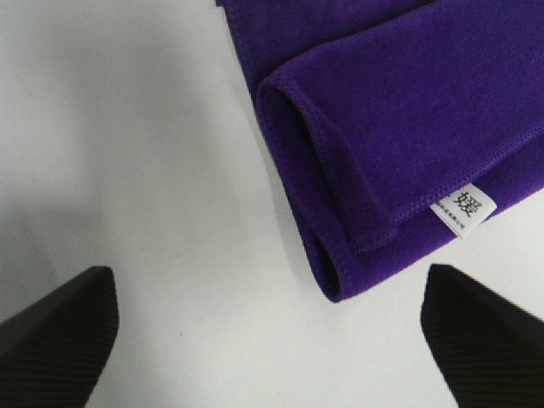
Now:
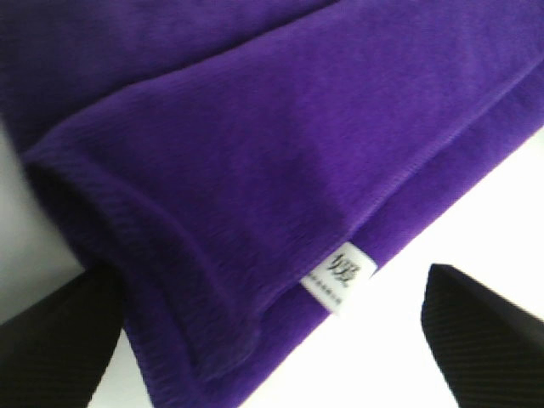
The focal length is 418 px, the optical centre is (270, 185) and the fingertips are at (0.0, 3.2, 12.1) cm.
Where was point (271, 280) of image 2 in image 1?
[408, 200]
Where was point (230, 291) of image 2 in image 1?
[378, 199]
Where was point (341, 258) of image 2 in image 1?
[466, 195]
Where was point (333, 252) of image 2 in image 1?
[459, 188]
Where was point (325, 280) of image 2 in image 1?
[452, 210]
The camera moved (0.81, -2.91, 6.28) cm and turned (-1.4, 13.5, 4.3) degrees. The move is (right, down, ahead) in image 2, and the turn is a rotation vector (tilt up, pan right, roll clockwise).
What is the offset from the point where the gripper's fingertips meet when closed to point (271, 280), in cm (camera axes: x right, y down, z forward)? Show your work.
In image 1: (408, 200)
Lens distortion: small
Corrected for the turn = (408, 200) rotated by (1.4, -13.5, -4.3) degrees = (305, 183)
Parallax in y = 183 − 280 = -97 px
Pixels from centre = 183 − 185 = -2 px
Depth = (focal length × move down − pixels from centre × move ahead) ÷ parallax = (418 × (-2.91) − (-2) × 6.28) ÷ (-97) = (-1216.38 − (-12.56)) ÷ (-97) = -1203.82 ÷ (-97) = 12.4 cm
Right of the camera = (x − centre x) × depth ÷ focal length = (271 − 270) × 12.4 ÷ 418 = 0.0 cm
Down from the camera = (y − centre y) × depth ÷ focal length = (280 − 185) × 12.4 ÷ 418 = 2.8 cm
Offset = (right, down, depth) − fingertips = (0.0, 2.8, 12.4) − (0.0, 3.2, 12.1) = (0.0, -0.4, 0.3) cm
Between the fingers? maybe
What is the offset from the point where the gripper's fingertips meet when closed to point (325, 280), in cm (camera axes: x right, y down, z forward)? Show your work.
In image 1: (452, 210)
Lens distortion: small
Corrected for the turn = (452, 210) rotated by (1.4, -13.5, -4.3) degrees = (345, 189)
Parallax in y = 189 − 280 = -91 px
Pixels from centre = 189 − 185 = 4 px
Depth = (focal length × move down − pixels from centre × move ahead) ÷ parallax = (418 × (-2.91) − 4 × 6.28) ÷ (-91) = (-1216.38 − 25.12) ÷ (-91) = -1241.5 ÷ (-91) = 13.6 cm
Right of the camera = (x − centre x) × depth ÷ focal length = (325 − 270) × 13.6 ÷ 418 = 1.8 cm
Down from the camera = (y − centre y) × depth ÷ focal length = (280 − 185) × 13.6 ÷ 418 = 3.1 cm
Offset = (right, down, depth) − fingertips = (1.8, 3.1, 13.6) − (0.0, 3.2, 12.1) = (1.8, -0.1, 1.5) cm
Between the fingers? no
